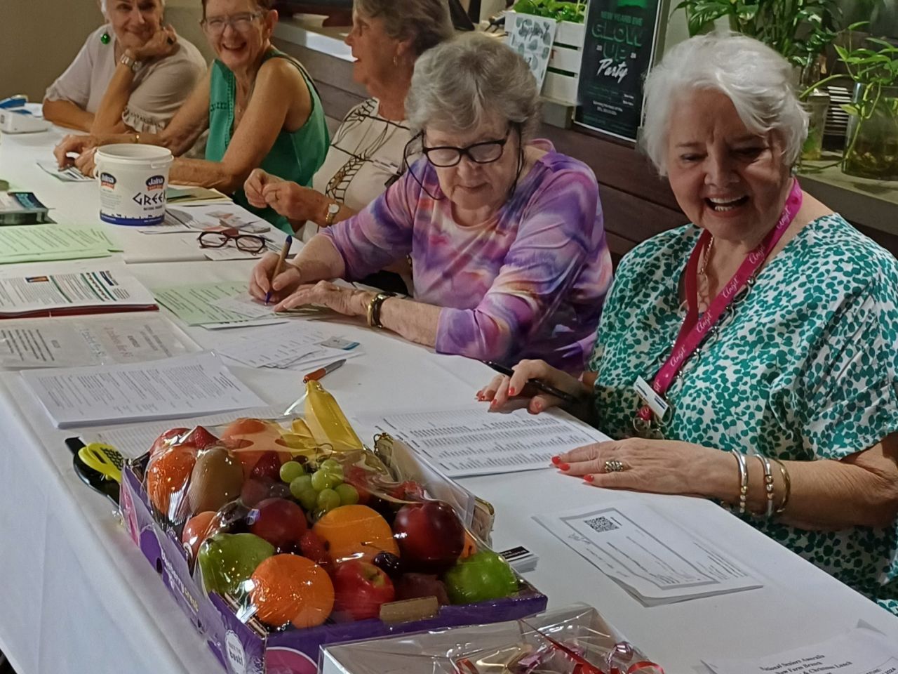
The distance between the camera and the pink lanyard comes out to 6.6 ft.
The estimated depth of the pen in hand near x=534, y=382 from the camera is 6.6 ft.
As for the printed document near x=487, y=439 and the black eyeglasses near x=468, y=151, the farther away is the black eyeglasses.
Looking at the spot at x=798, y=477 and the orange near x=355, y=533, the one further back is the spot at x=798, y=477.
